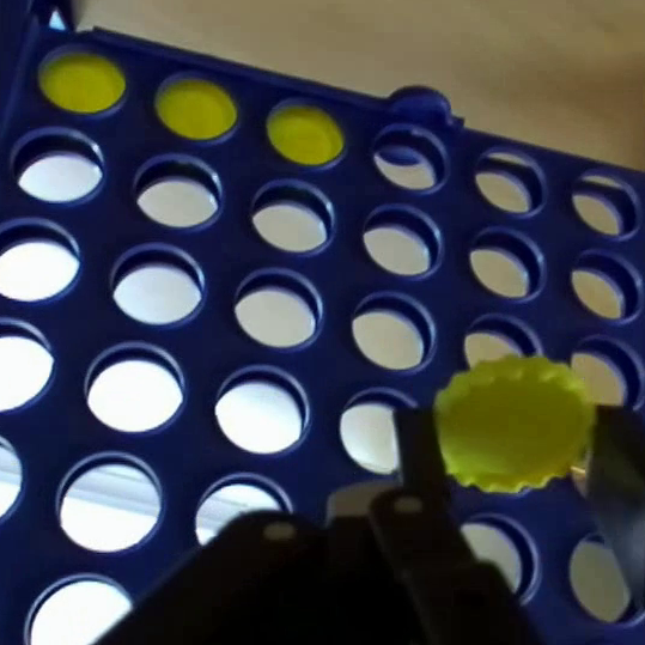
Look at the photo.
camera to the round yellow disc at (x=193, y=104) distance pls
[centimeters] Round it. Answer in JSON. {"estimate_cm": 28}
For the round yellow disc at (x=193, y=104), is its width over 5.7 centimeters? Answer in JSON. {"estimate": false}
